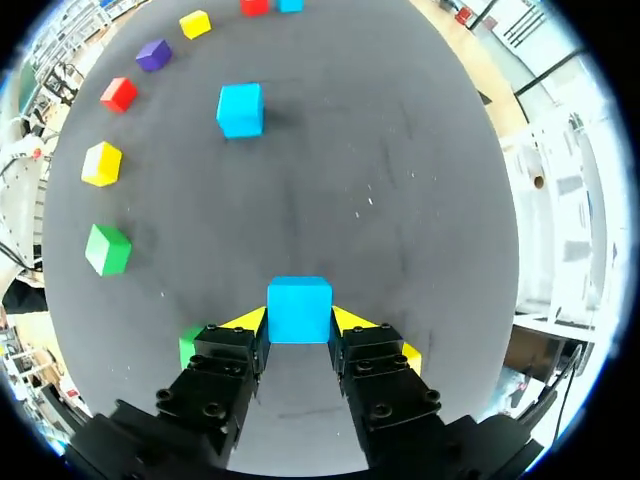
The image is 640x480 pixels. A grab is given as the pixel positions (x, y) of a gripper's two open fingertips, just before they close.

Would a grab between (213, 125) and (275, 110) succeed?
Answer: Yes

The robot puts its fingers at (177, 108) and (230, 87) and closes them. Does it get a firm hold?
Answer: No

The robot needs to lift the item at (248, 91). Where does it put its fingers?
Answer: [[213, 120], [276, 114]]

